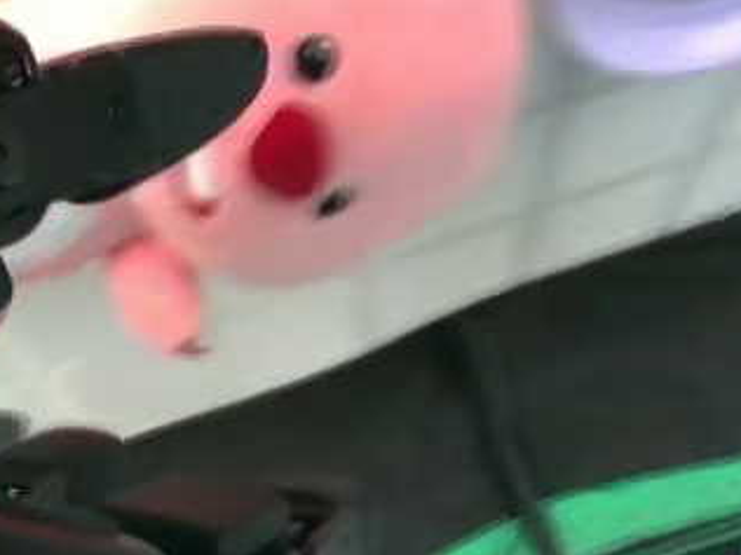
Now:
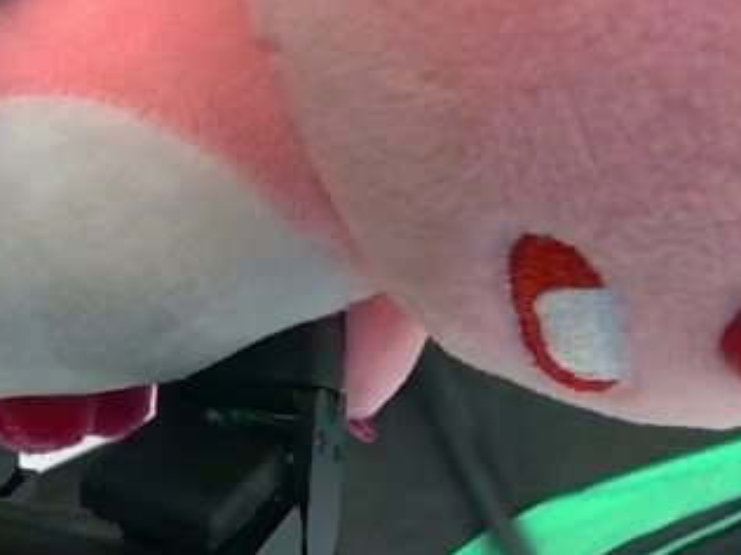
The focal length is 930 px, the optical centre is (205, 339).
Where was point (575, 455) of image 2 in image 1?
[603, 455]
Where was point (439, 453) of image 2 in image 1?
[482, 442]
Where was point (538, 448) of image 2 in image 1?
[571, 447]
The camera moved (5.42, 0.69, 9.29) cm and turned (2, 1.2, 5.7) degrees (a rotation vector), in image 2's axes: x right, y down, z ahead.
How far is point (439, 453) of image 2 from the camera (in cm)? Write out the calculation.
Match in image 1: (482, 442)
Lens distortion: small
Without the rotation = (482, 442) rotated by (-2, -1.2, -5.7) degrees = (472, 447)
Parallax in x = 472 − 439 = 33 px
Pixels from centre = 472 − 205 = 267 px
Depth = (focal length × move right − pixels from centre × move ahead) / parallax = (930 × 5.42 − 267 × 9.29) / 33 = (5040.6 − 2480.43) / 33 = 2560.17 / 33 = 77.6 cm
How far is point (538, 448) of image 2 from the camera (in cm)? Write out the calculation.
Match in image 1: (571, 447)
Lens distortion: small
Without the rotation = (571, 447) rotated by (-2, -1.2, -5.7) degrees = (561, 443)
Parallax in x = 561 − 538 = 23 px
Pixels from centre = 561 − 205 = 356 px
Depth = (focal length × move right − pixels from centre × move ahead) / parallax = (930 × 5.42 − 356 × 9.29) / 23 = (5040.6 − 3307.24) / 23 = 1733.36 / 23 = 75.4 cm
